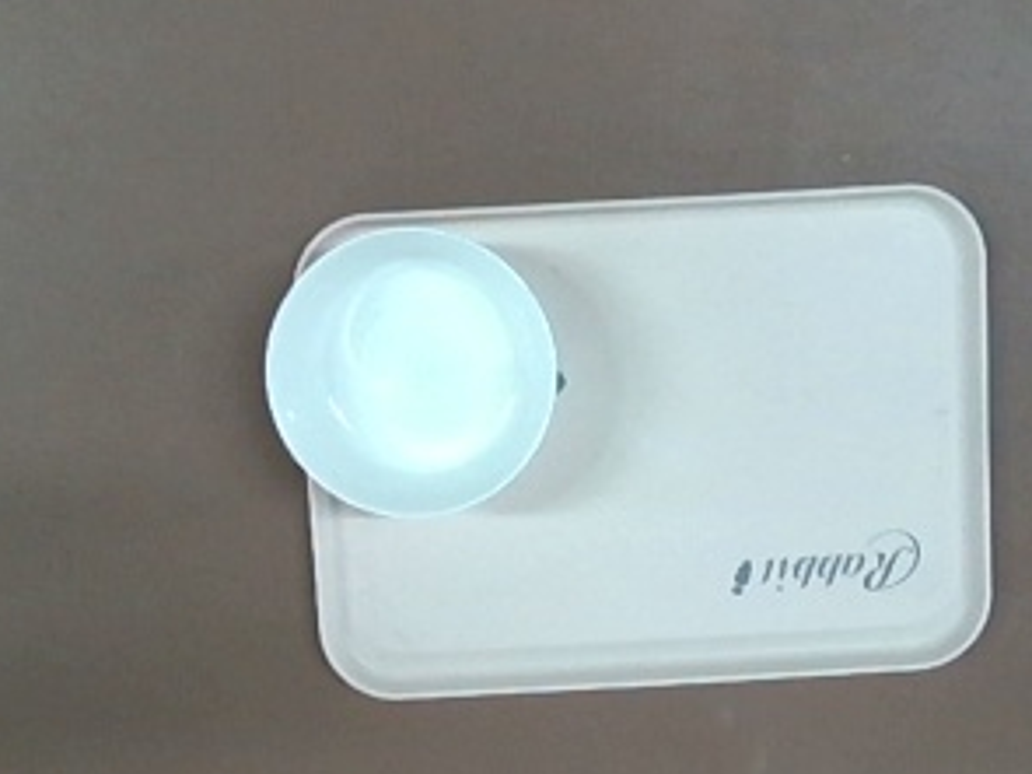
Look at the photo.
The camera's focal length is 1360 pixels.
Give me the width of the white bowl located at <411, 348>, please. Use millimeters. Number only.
121

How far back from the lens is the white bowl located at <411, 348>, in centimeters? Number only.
59.3

